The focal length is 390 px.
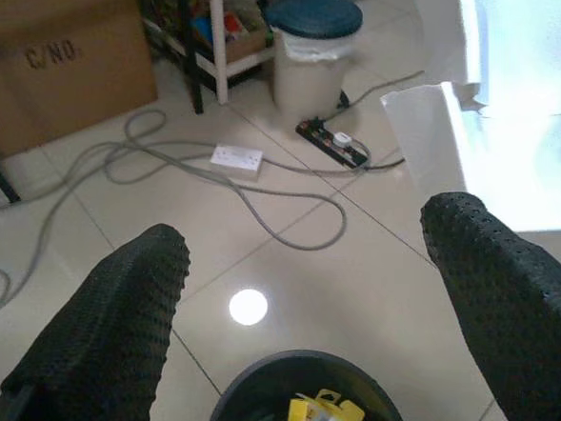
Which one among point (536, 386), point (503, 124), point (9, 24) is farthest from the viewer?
point (9, 24)

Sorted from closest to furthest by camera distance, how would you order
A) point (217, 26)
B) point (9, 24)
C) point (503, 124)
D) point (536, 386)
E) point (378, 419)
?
1. point (536, 386)
2. point (503, 124)
3. point (378, 419)
4. point (9, 24)
5. point (217, 26)

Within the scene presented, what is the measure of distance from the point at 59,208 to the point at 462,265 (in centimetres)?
107.0

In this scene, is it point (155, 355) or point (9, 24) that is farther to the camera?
point (9, 24)

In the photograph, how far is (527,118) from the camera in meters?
0.196

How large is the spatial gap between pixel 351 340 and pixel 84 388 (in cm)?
82.1

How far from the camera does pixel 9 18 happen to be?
0.861 metres

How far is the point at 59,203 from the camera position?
0.979m

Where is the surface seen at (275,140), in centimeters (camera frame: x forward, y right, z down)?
(117.5, -1.5, -21.4)

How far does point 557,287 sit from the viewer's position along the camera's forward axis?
62 millimetres

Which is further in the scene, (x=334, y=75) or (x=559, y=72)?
(x=334, y=75)

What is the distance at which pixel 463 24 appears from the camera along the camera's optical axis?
0.492 feet

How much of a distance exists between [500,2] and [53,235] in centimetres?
99.1

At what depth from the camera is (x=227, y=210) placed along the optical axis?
3.291ft

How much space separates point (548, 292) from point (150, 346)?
0.071 meters

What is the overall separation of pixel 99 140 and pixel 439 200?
1.199m

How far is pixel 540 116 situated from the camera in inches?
7.74

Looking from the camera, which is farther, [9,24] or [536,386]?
[9,24]

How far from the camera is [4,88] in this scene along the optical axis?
3.105 ft

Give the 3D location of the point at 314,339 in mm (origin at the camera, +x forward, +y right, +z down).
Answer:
(817, 72, 271)

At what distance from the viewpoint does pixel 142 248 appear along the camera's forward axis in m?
0.082

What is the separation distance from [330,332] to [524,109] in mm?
703

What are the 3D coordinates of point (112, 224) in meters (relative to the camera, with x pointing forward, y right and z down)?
(0.952, -0.416, 0.034)
